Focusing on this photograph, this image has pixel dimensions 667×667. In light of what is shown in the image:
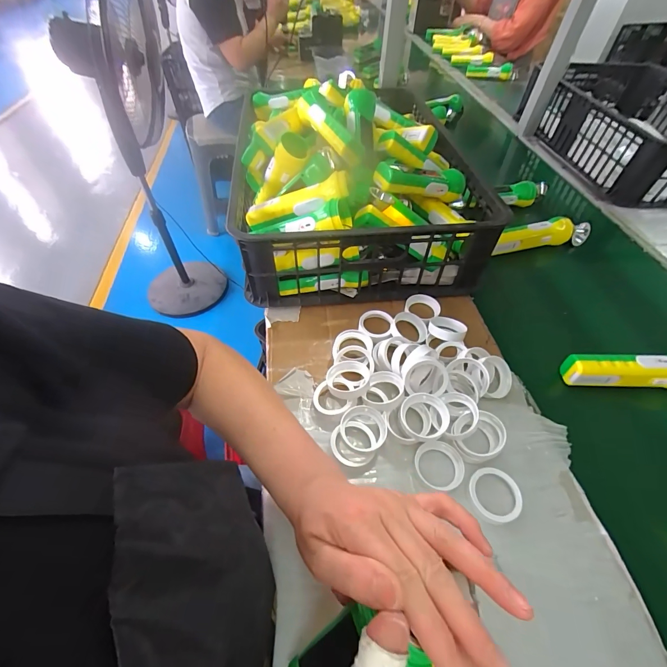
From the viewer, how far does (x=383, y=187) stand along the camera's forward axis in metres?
0.489

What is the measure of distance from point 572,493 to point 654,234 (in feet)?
2.054

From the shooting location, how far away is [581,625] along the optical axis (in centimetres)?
29.4

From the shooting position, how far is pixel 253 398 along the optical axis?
0.323m

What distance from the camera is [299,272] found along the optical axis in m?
0.491

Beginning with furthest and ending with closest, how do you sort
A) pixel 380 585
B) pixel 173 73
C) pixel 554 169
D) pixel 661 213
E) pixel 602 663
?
pixel 173 73 > pixel 554 169 > pixel 661 213 > pixel 602 663 > pixel 380 585

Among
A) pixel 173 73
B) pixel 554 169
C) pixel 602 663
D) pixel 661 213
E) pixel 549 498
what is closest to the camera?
pixel 602 663

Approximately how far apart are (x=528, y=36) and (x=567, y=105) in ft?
4.063

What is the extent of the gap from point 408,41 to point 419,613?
2.357m

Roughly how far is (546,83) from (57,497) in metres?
1.333

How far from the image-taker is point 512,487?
35.1cm

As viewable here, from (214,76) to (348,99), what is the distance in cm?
123.9

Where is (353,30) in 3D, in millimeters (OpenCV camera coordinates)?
(115, -1700, 1864)

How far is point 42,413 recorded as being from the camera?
0.588 ft

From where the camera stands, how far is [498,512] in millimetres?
346

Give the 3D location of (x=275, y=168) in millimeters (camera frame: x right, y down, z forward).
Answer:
(-90, -258, 519)

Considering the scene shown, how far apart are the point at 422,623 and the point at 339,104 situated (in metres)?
0.718

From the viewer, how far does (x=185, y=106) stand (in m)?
1.998

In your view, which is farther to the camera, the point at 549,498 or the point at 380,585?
the point at 549,498

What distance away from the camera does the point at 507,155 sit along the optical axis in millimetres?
1074

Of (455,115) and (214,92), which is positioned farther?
(214,92)

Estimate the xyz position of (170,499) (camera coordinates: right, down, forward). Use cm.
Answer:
(-10.1, 10.3, 20.7)

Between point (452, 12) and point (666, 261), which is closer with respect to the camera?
point (666, 261)
